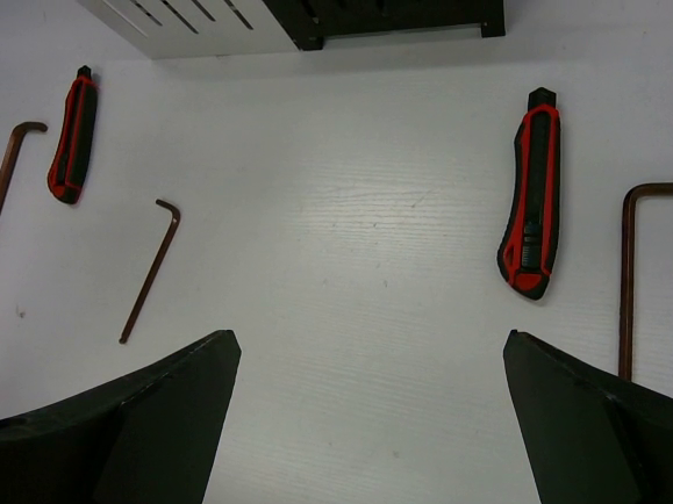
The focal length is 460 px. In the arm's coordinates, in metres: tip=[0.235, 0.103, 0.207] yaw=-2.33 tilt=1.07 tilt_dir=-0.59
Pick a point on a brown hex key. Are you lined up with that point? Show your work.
Brown hex key: at (628, 279)
Where the gripper would land if lowered vertically: (457, 354)
Error right in the image ≈ 0.119 m
Error up in the image ≈ 0.049 m
Image right, in the arm's axes = (cos(yaw), sin(yaw)) = (cos(-2.33), sin(-2.33)) = (-0.688, -0.725)
Image up, in the arm's axes = (-sin(yaw), cos(yaw)) = (0.725, -0.688)
Move = error right × image right + error up × image up = 0.119 × (-0.688, -0.725) + 0.049 × (0.725, -0.688) = (-0.046, -0.120) m
Target = tip + move = (0.235, 0.103) + (-0.046, -0.120) = (0.189, -0.017) m
Distance to move = √((-0.046)² + (-0.120)²) = 0.129 m
Lined up (within 0.02 m)? 0.129 ≥ 0.02, so no
